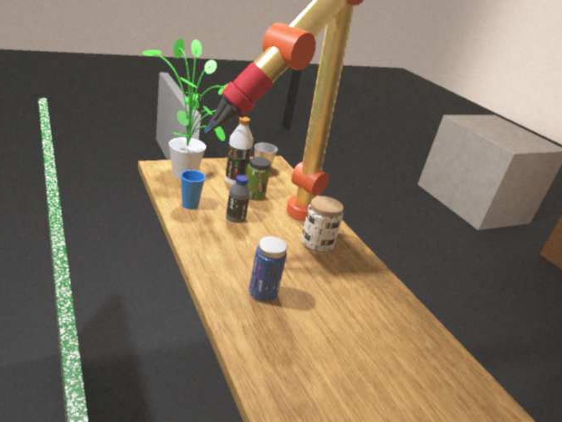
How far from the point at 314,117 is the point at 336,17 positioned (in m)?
0.245

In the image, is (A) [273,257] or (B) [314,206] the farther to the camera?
(B) [314,206]

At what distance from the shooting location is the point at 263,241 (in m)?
0.996

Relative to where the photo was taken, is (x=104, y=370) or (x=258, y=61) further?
(x=104, y=370)

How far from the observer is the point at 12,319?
187.4 cm

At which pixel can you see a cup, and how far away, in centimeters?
(191, 188), 125.9 centimeters

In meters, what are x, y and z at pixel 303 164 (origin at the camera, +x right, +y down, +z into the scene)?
(0.060, -0.126, 1.309)

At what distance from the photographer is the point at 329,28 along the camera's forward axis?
1.102 meters

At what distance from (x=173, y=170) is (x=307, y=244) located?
486mm

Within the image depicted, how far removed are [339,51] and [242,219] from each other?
490mm

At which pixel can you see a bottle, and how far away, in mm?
(238, 200), 1250 mm

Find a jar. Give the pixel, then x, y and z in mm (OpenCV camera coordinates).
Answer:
(268, 269), at (-27, 120, 987)

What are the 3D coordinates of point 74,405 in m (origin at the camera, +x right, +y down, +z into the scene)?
(-0.236, 0.222, 0.528)

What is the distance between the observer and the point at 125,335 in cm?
192.3

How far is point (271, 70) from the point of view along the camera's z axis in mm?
920

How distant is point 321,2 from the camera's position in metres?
0.976

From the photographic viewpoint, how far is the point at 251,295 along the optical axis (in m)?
1.038

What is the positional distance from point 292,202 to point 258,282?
0.407m

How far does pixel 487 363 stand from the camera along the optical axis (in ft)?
7.214

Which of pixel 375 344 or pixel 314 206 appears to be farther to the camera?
pixel 314 206
